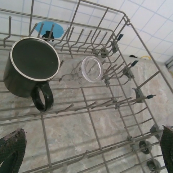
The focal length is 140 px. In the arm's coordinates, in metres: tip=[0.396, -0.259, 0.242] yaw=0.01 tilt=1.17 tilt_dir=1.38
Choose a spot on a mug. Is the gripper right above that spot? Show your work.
Mug: at (31, 68)
Where the gripper would land: (41, 171)
Offset right in the picture ≈ -0.061 m
Offset up in the picture ≈ 0.124 m
Picture right, in the arm's axes = (cos(yaw), sin(yaw)) = (cos(0.01), sin(0.01)) = (1.000, 0.010)
Picture up, in the arm's axes = (-sin(yaw), cos(yaw)) = (-0.010, 1.000)
Move = offset right × picture right + offset up × picture up = -0.061 × (1.000, 0.010) + 0.124 × (-0.010, 1.000) = (-0.062, 0.123) m
New position = tip + move = (0.396, -0.259) + (-0.062, 0.123) = (0.334, -0.136) m
Distance to move = √((-0.062)² + 0.123²) = 0.138 m
Lined up (within 0.02 m)? 0.138 ≥ 0.02, so no
